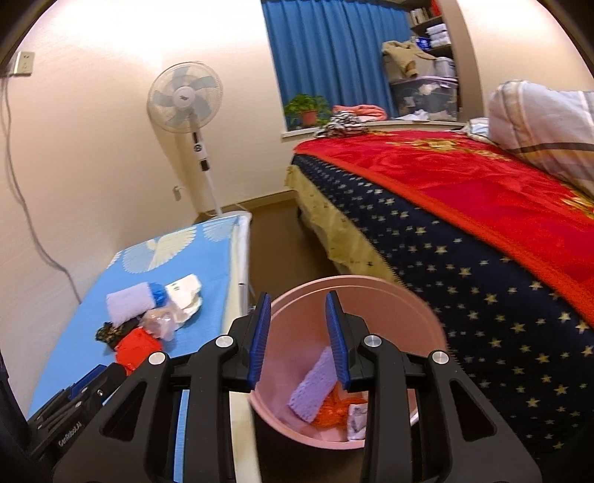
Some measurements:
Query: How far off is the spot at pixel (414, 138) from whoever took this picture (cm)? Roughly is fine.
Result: 70 centimeters
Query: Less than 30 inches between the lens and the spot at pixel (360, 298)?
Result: yes
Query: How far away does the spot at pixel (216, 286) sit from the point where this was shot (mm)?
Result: 369 millimeters
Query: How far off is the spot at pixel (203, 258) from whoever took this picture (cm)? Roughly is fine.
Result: 46 centimeters
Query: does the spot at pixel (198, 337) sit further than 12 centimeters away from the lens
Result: yes
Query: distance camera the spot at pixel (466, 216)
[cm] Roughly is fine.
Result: 19 centimeters
